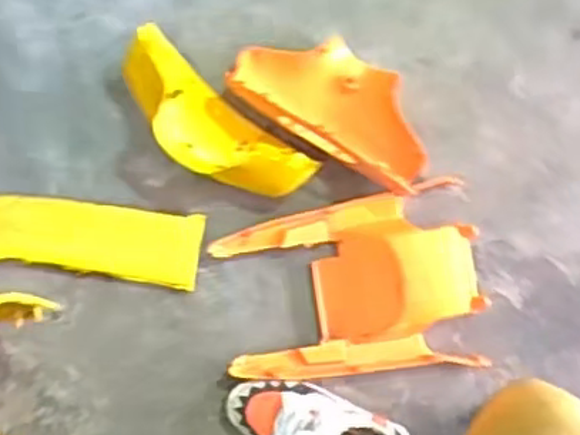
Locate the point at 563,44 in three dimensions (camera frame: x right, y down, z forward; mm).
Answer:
(398, -251, 1212)

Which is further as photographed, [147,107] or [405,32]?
[405,32]

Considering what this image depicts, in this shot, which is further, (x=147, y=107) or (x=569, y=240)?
(x=569, y=240)

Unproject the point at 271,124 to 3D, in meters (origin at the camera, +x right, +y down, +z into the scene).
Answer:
(-0.026, -0.130, 1.143)

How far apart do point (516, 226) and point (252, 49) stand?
1.504 feet

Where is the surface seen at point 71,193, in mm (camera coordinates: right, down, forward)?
(-317, -35, 1172)

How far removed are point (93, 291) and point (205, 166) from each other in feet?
0.808

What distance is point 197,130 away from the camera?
113.2 centimetres

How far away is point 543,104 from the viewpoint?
1.220 metres

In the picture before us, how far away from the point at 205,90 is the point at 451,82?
359 mm

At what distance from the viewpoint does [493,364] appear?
1.208 meters

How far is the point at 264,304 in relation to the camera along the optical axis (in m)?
1.184

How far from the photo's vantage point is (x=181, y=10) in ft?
3.901

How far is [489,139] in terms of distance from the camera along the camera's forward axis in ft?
3.979

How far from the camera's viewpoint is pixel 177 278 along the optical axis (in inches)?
45.48

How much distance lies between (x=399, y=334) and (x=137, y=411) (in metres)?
0.394

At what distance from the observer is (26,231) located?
1.133 m

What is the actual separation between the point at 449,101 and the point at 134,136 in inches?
18.20

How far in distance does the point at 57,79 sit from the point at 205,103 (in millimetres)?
220

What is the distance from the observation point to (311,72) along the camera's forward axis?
116.6 cm
